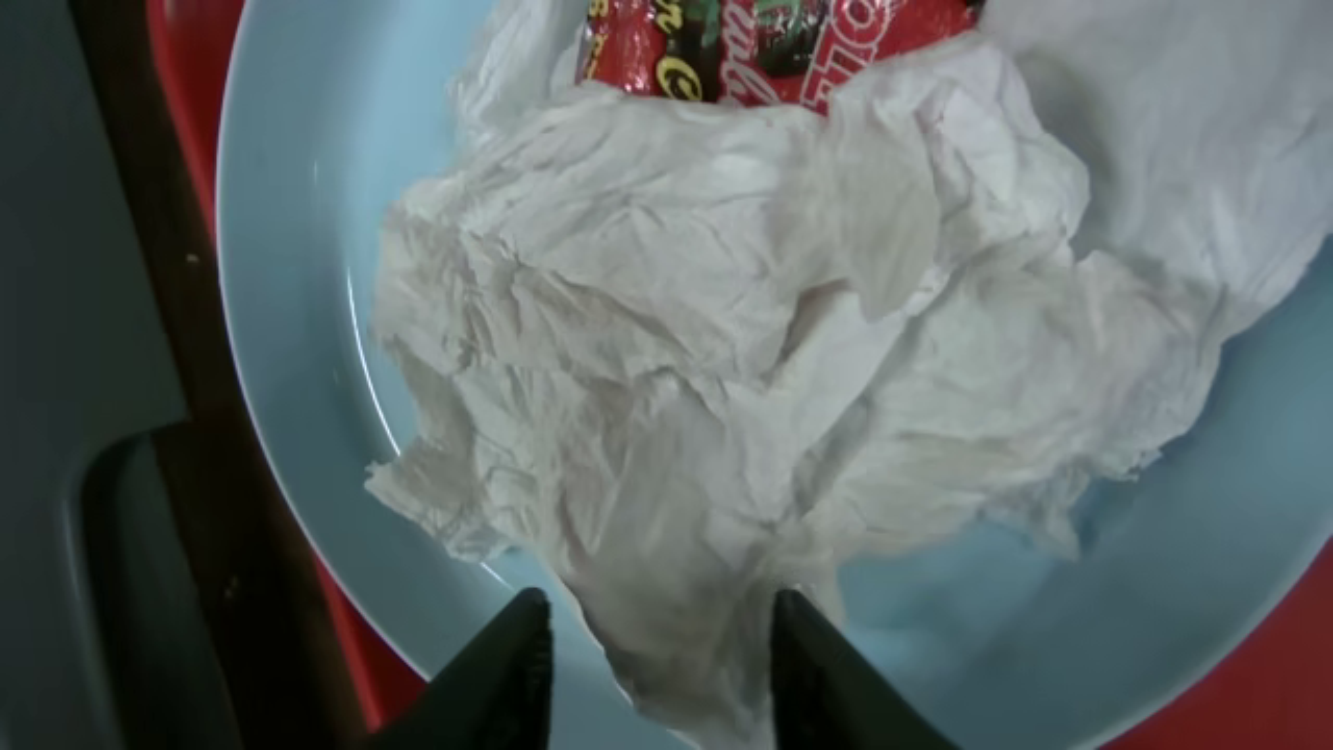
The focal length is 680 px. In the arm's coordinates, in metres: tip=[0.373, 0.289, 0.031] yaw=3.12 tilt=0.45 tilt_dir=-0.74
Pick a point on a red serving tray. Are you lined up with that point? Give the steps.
Red serving tray: at (1256, 705)
Where the gripper would land: (658, 621)
Gap right in the image ~ 0.084 m
Gap up in the image ~ -0.017 m
Image right, in the arm's axes = (cos(yaw), sin(yaw)) = (cos(3.12), sin(3.12)) = (-1.000, 0.022)
Image up, in the arm's axes = (-sin(yaw), cos(yaw)) = (-0.022, -1.000)
Move = gap right * image right + gap up * image up = 0.084 * (-1.000, 0.022) + (-0.017) * (-0.022, -1.000) = (-0.084, 0.019) m
Goal = tip + move = (0.373, 0.289) + (-0.084, 0.019) = (0.289, 0.308) m
Distance to move = sqrt((-0.084)**2 + 0.019**2) = 0.086 m
Lined up (within 0.02 m)? 0.086 >= 0.02, so no
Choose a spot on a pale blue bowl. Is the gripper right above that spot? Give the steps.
Pale blue bowl: at (1034, 646)
Where the gripper would land: (658, 621)
Gap right in the image ~ 0.051 m
Gap up in the image ~ -0.008 m
Image right, in the arm's axes = (cos(yaw), sin(yaw)) = (cos(3.12), sin(3.12)) = (-1.000, 0.022)
Image up, in the arm's axes = (-sin(yaw), cos(yaw)) = (-0.022, -1.000)
Move = gap right * image right + gap up * image up = 0.051 * (-1.000, 0.022) + (-0.008) * (-0.022, -1.000) = (-0.051, 0.009) m
Goal = tip + move = (0.373, 0.289) + (-0.051, 0.009) = (0.322, 0.298) m
Distance to move = sqrt((-0.051)**2 + 0.009**2) = 0.052 m
Lined up (within 0.02 m)? 0.052 >= 0.02, so no
